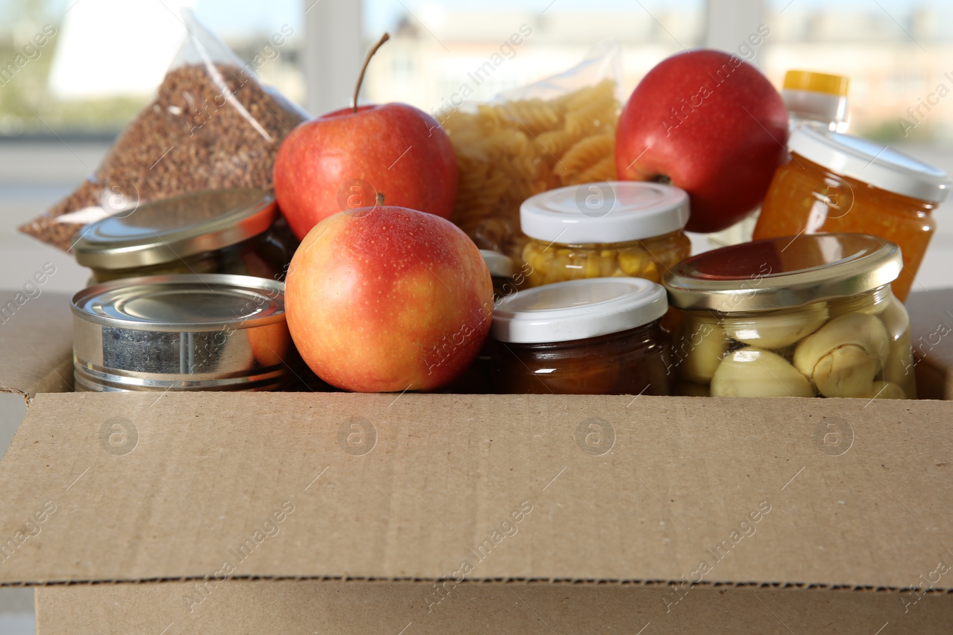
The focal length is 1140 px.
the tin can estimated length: 8.0 centimetres
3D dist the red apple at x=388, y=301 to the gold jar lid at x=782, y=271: 14.9 centimetres
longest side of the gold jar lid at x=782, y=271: 8.9 centimetres
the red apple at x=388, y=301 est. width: 7.4 centimetres
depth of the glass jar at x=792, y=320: 42.1 centimetres
